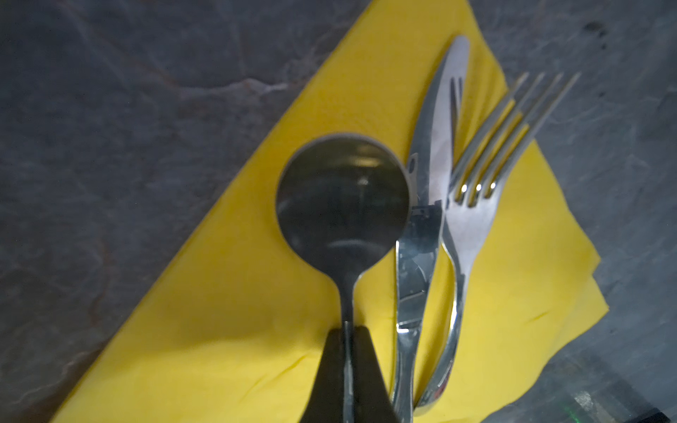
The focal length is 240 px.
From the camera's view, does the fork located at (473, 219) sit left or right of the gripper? right
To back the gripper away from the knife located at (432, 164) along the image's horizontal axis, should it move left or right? left
